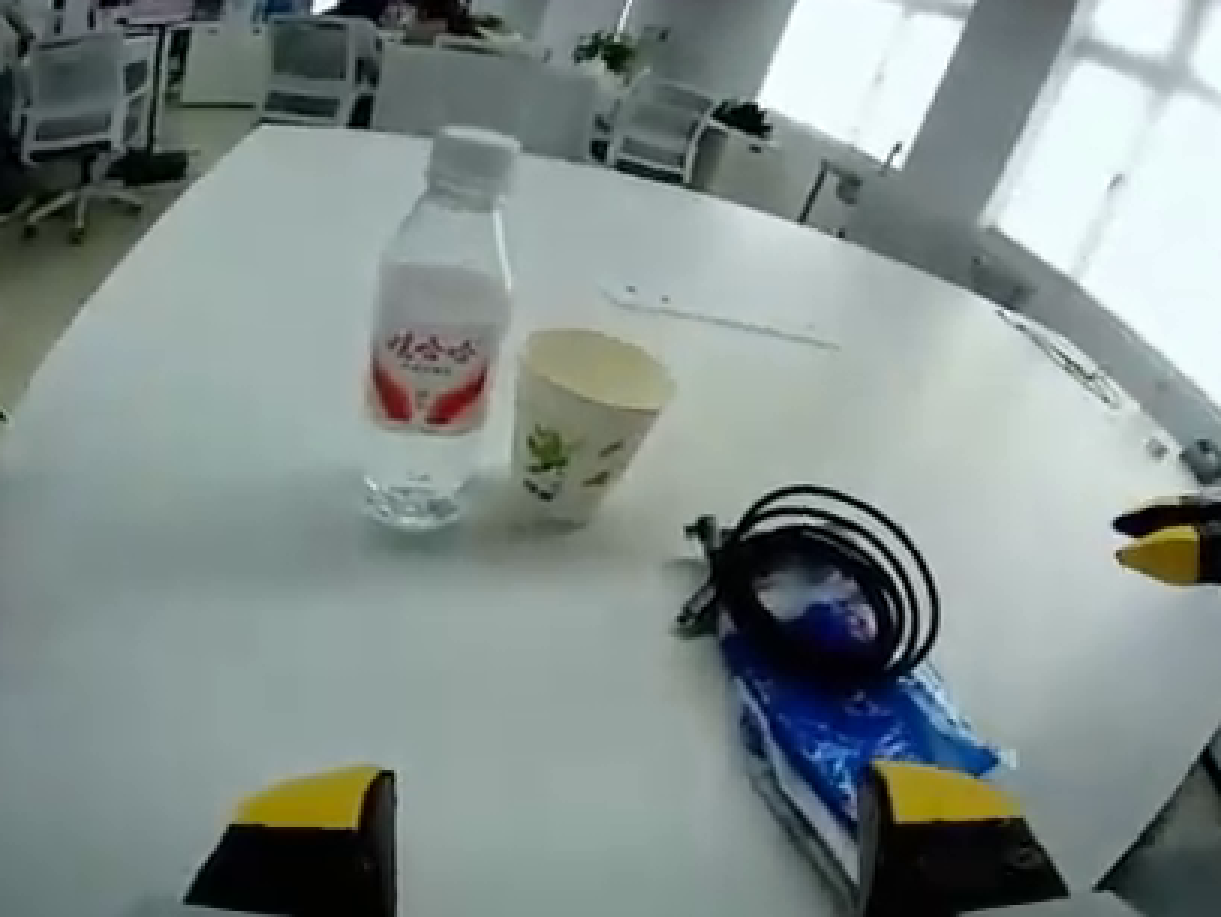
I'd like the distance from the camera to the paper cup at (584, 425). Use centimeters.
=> 27.5
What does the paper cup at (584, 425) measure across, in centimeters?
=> 6.0
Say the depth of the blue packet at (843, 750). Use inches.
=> 9.5
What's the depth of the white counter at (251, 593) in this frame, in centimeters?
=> 22.7
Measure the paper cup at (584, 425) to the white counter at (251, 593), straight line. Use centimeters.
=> 16.1
